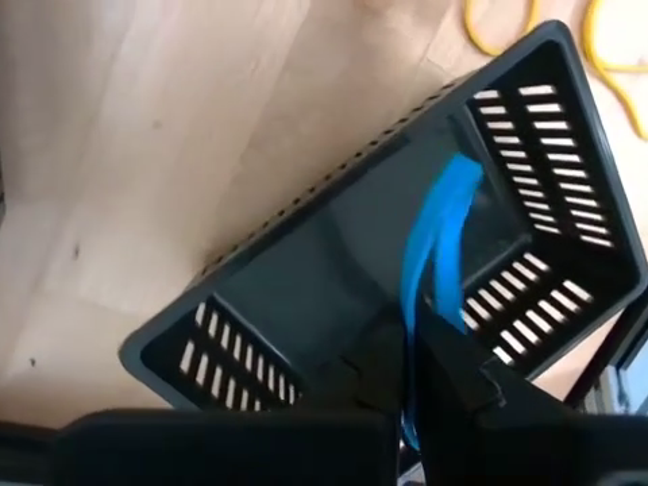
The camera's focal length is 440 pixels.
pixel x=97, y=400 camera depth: 18.5 centimetres
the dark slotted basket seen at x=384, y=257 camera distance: 19.1 centimetres
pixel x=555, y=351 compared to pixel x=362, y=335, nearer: pixel x=555, y=351
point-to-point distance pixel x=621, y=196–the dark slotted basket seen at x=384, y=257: 9.3 centimetres
